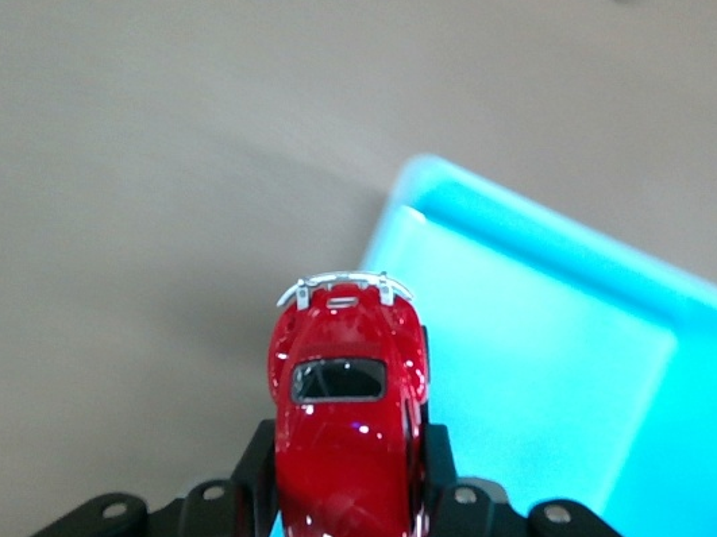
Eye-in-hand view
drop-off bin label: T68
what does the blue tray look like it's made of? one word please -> plastic
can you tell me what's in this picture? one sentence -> a shiny red toy car sits between two black gripper fingers, with a bright blue tray behind it on a plain greyish surface.
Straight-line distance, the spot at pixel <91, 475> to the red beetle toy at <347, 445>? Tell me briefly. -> Somewhere around 27.9 cm.
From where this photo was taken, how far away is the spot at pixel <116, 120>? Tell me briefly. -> The depth is 31.8 cm.
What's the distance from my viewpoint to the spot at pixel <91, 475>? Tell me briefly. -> I'd estimate 33.3 cm.
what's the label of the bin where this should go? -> bin T68
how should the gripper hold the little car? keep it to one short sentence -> grip it gently by both sides so the shiny paint doesn't get scratched.
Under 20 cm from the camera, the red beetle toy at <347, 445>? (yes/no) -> yes
